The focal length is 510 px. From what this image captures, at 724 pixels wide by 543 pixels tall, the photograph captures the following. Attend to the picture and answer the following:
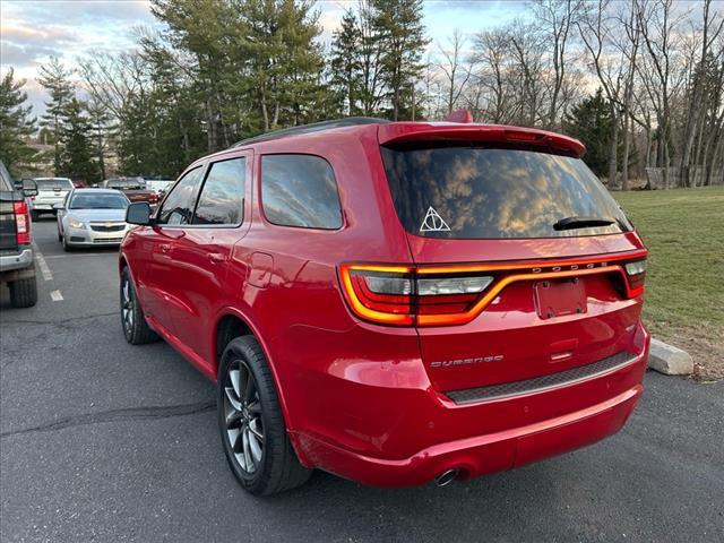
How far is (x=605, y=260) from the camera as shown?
2291 mm

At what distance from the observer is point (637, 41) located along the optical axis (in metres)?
39.5

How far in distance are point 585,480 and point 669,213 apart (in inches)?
560

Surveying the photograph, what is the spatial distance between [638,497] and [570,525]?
0.49 meters

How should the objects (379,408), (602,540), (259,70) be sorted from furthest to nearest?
1. (259,70)
2. (602,540)
3. (379,408)

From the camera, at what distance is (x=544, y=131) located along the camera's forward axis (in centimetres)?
238

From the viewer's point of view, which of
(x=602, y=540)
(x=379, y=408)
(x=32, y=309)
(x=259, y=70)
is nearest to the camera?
(x=379, y=408)

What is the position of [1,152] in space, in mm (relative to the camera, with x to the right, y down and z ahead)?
(-35462, -11747, 50156)

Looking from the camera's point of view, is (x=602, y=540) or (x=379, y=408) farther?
(x=602, y=540)

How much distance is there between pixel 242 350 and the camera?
8.43 feet

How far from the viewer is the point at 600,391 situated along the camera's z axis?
2.32 meters

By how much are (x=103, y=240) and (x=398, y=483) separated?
12.4m

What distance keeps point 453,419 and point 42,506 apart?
2.20m

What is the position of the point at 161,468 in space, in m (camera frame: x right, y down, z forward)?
(-1.16, 1.14, 2.95)

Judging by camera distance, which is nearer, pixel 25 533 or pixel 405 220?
pixel 405 220

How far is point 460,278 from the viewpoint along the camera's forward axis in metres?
1.91

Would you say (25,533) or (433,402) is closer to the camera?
(433,402)

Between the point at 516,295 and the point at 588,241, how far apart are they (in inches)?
20.9

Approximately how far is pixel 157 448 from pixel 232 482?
661 mm

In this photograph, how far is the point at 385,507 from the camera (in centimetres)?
260

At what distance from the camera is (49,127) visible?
5991 centimetres

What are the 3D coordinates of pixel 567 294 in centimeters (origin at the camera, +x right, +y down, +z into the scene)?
(87, 10, 217)

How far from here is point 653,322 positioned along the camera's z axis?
207 inches
